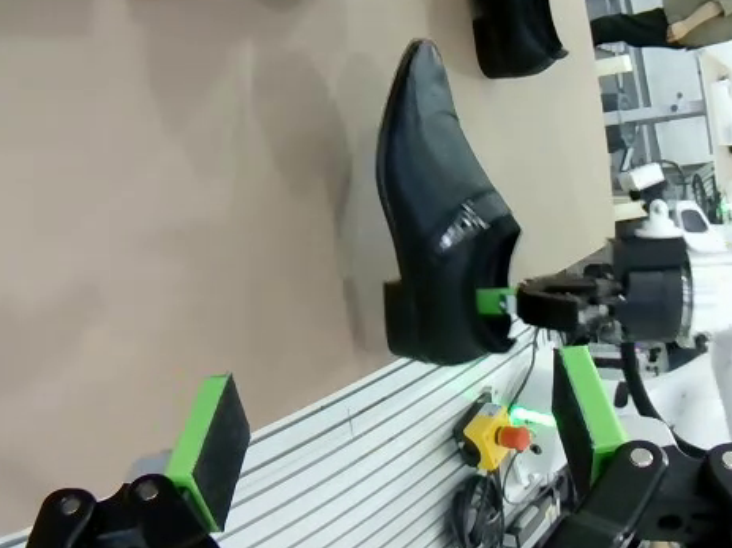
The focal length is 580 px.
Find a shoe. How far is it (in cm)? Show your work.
Position in the image: (456, 231)
Edges: (438, 53), (458, 362)
Size in the image = √((458 − 438)² + (362 − 53)²) = 310 px
Actual size ≈ 25.3 cm
Distance = focal length × actual size ÷ size in the image = 580 × 25.3 ÷ 310 = 47.3 cm
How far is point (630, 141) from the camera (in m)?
2.95
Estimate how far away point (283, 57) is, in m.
0.46
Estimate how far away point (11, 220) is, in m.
0.29
